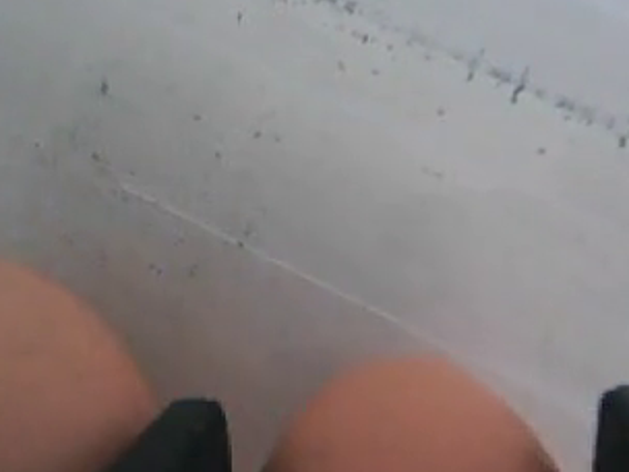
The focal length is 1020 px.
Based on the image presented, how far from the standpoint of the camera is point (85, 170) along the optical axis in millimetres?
155

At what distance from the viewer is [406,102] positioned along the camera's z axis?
0.475 ft

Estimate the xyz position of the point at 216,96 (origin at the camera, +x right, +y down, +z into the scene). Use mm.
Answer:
(-14, -21, 150)

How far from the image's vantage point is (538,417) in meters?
0.142

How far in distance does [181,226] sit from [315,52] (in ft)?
0.106

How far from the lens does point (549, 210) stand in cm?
14.1

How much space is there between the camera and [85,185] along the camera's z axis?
15.5cm

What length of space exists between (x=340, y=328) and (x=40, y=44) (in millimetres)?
62

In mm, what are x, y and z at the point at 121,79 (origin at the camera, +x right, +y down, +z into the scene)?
(-29, -23, 153)

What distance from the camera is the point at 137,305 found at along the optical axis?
15.3 cm

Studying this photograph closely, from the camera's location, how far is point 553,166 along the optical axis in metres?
0.141

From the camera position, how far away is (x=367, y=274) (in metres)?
0.147

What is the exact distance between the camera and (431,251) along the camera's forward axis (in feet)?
0.475

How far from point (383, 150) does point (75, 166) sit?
0.046 metres

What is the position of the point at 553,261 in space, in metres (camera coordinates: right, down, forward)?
(0.034, 0.004, 0.141)

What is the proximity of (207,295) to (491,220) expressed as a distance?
43 mm

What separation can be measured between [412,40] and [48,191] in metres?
0.059
